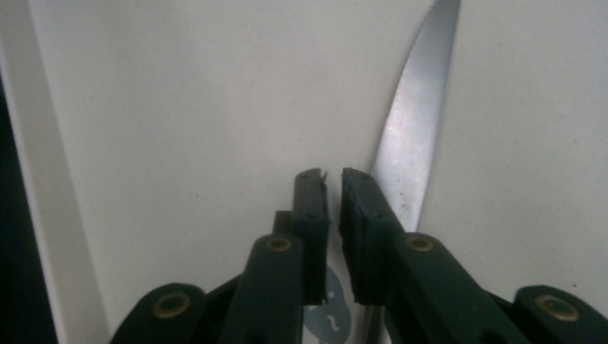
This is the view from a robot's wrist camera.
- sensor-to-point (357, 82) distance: 127 millimetres
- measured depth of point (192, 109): 129 millimetres
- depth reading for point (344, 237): 90 millimetres
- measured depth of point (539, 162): 116 millimetres
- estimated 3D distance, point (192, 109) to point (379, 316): 105 millimetres
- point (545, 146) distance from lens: 117 millimetres
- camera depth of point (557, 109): 120 millimetres
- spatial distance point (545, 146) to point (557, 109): 16 millimetres
